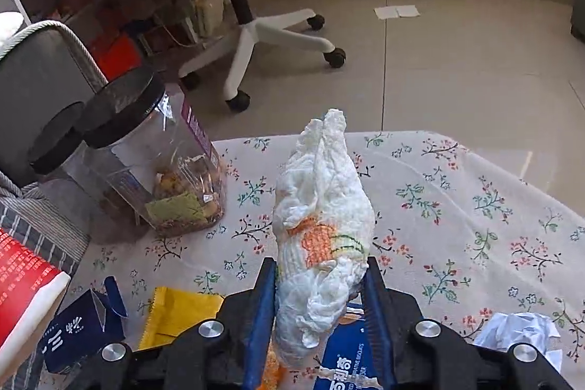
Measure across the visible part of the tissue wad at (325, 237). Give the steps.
True size ≈ 3.3 cm
Edges: (276, 237), (371, 237)
Size in the image = 371 - 276 = 95 px
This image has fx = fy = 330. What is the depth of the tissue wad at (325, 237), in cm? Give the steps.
Distance = focal length * true size / size in the image = 330 * 3.3 / 95 = 11.5 cm
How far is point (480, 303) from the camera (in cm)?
23.6
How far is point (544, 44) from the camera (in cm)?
89.4
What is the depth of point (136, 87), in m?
0.240
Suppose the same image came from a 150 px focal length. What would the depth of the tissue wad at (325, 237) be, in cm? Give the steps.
Distance = focal length * true size / size in the image = 150 * 3.3 / 95 = 5.2 cm
